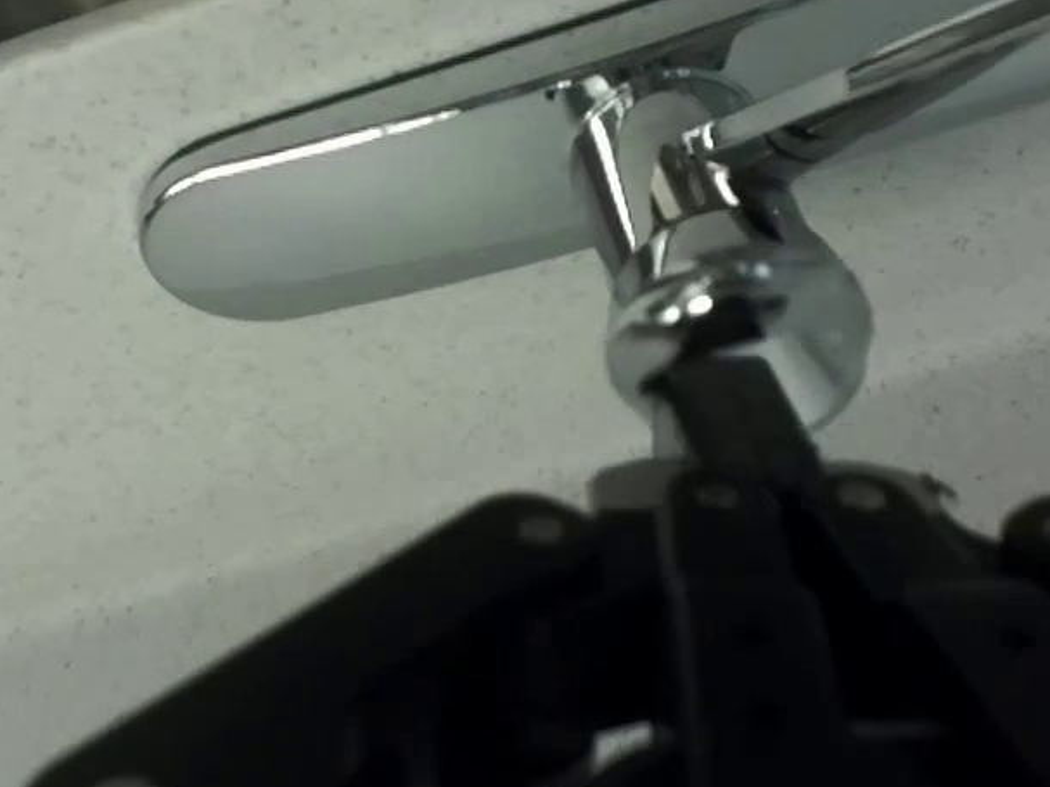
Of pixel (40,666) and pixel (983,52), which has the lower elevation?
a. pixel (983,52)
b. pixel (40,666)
b
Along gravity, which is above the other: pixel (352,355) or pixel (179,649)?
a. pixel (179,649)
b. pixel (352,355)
a
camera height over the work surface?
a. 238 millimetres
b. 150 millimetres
a
